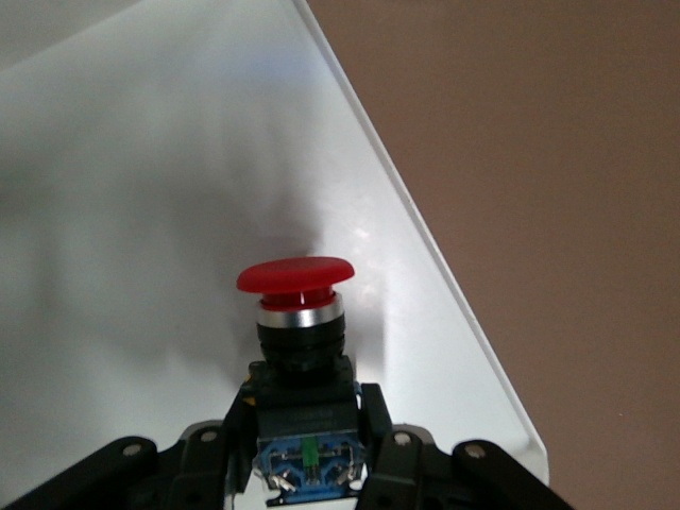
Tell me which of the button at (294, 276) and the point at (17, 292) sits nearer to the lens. the button at (294, 276)
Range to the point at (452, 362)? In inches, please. approx. 7.2 inches
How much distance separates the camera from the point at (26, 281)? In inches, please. approx. 6.2 inches
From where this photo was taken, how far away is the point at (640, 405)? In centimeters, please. approx. 35.3 centimeters
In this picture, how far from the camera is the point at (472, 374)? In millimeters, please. approx. 185 millimeters
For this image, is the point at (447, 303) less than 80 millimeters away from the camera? no
